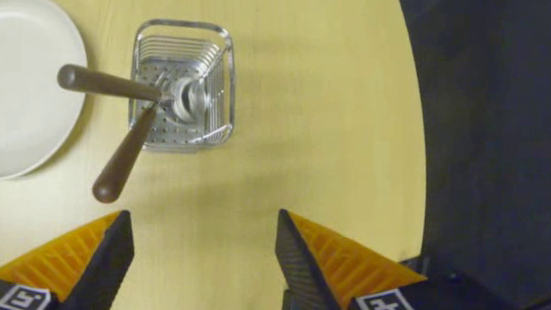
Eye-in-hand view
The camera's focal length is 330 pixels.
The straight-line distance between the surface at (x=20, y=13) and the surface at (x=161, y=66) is 7 in.
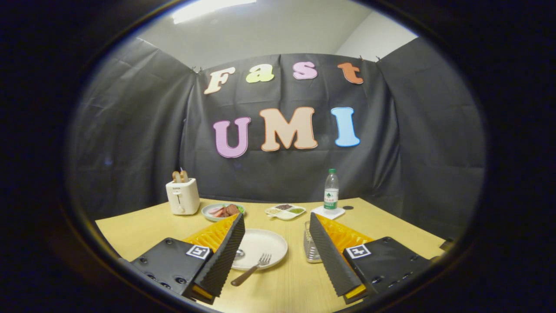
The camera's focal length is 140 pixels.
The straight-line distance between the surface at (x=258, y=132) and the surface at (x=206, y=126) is 17 in.
